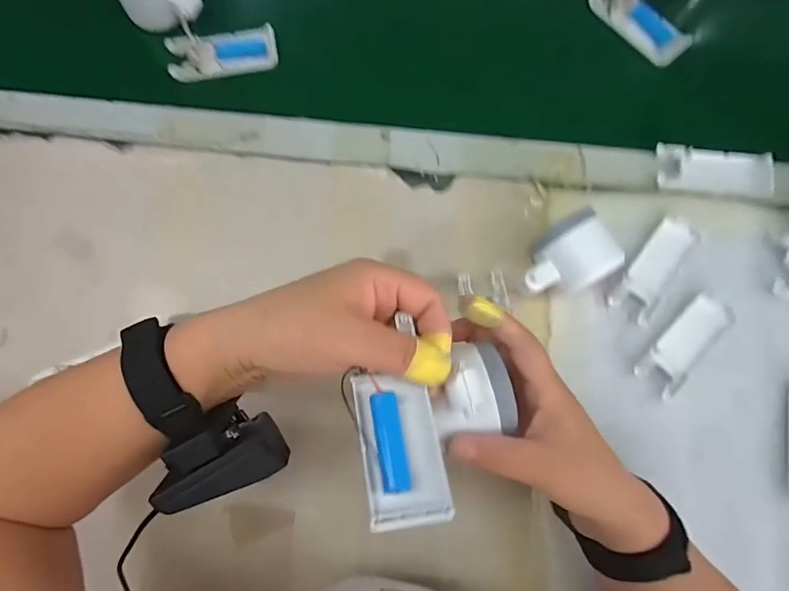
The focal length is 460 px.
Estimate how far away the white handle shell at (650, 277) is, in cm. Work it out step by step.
Endpoints: (686, 224), (628, 318)
Real size ≈ 10.2 cm
Apparent size = √((686 − 628)² + (318 − 224)²) = 110 px
Distance from the camera = focal length × real size / apparent size = 460 × 10.2 / 110 = 42.7 cm
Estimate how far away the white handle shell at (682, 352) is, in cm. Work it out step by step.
Endpoints: (728, 308), (661, 393)
Real size ≈ 9.7 cm
Apparent size = √((728 − 661)² + (393 − 308)²) = 108 px
Distance from the camera = focal length × real size / apparent size = 460 × 9.7 / 108 = 41.3 cm
